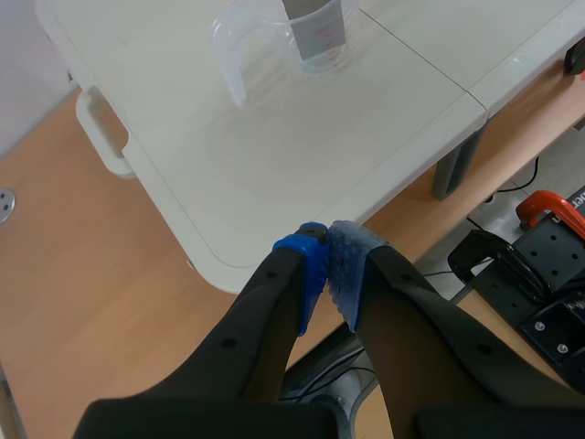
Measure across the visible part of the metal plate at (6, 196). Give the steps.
Actual span ≈ 6.3 cm
Opposite edges: (7, 188), (7, 218)
Span in pixels = 218 - 188 = 30 px
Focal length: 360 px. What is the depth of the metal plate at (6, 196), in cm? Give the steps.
Depth = focal length × actual span / span in pixels = 360 × 6.3 / 30 = 75.6 cm
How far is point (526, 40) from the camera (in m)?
0.288
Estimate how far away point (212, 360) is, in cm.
6.5
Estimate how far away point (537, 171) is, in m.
1.094
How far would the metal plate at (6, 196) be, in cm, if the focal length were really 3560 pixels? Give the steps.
Depth = focal length × actual span / span in pixels = 3560 × 6.3 / 30 = 747.6 cm
